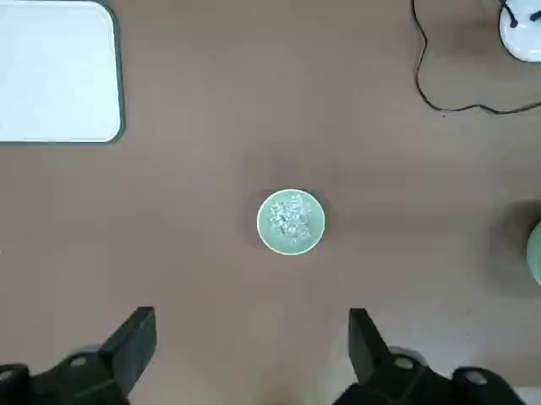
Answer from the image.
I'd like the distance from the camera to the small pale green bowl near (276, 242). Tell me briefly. The small pale green bowl near (276, 242) sits 60.9 cm from the camera.
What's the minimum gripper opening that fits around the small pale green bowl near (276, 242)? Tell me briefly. Measured across, the small pale green bowl near (276, 242) comes to 12.2 cm.
